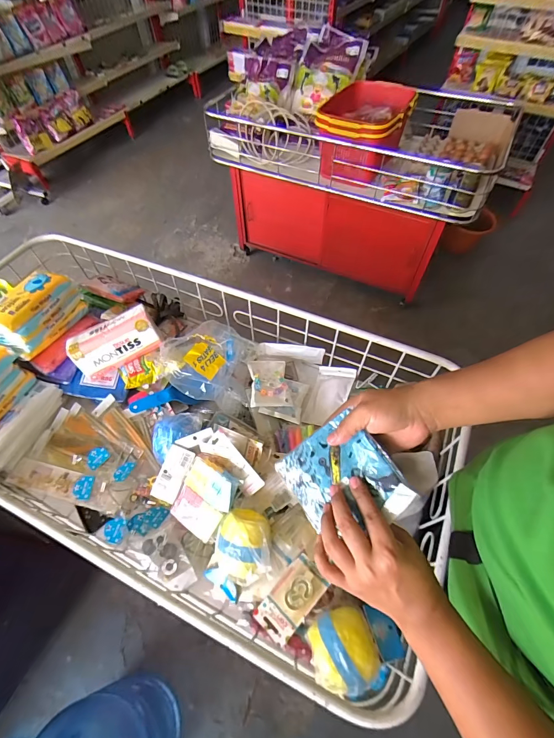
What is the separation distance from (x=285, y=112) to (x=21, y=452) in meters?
1.690

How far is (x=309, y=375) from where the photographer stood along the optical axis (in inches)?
36.11

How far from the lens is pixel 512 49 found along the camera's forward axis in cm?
186.5

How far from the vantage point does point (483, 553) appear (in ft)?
1.183

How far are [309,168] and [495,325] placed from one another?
141.4 cm

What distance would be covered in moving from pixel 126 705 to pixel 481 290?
2354 millimetres

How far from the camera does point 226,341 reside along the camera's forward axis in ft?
2.912

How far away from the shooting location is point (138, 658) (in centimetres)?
107.6

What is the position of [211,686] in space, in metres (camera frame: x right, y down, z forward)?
(-0.205, 0.988, 1.063)

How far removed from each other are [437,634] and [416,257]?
158.1 cm

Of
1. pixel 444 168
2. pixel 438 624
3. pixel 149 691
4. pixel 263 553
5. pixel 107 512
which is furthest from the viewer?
pixel 444 168

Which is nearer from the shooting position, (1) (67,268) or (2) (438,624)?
(2) (438,624)

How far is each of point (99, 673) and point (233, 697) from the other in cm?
42.0

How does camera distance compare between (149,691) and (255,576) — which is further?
(149,691)

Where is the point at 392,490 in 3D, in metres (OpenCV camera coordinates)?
(0.129, 0.135, 0.380)

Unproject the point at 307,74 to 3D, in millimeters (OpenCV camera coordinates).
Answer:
(141, -1365, 1559)

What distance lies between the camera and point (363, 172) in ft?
4.450

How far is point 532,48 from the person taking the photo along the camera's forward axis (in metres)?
1.872

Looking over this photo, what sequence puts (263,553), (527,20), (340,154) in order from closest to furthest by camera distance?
(263,553) → (340,154) → (527,20)

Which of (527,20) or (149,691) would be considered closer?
(149,691)

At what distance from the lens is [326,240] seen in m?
1.734

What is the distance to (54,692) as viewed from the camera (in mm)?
1060

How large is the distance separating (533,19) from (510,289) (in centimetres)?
141.6
